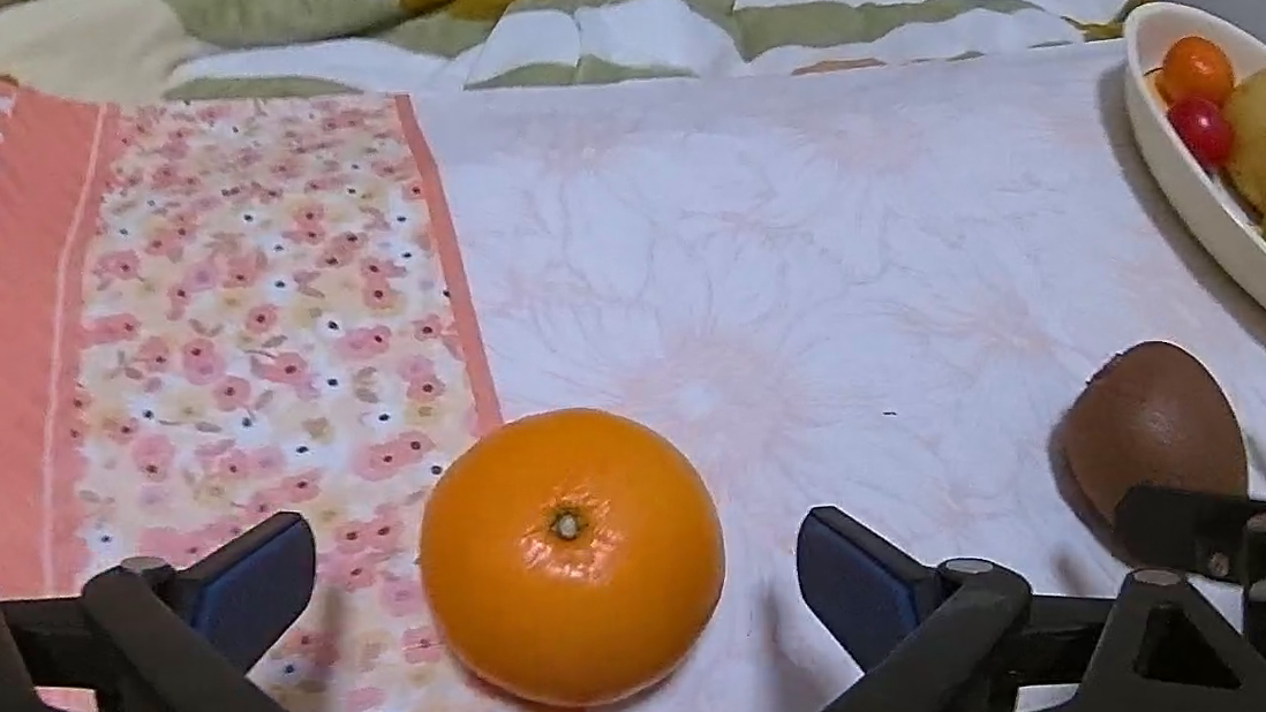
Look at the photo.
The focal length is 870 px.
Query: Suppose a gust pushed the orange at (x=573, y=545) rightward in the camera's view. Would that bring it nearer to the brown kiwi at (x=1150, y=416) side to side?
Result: Yes
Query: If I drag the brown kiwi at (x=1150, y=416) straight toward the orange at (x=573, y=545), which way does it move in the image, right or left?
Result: Left
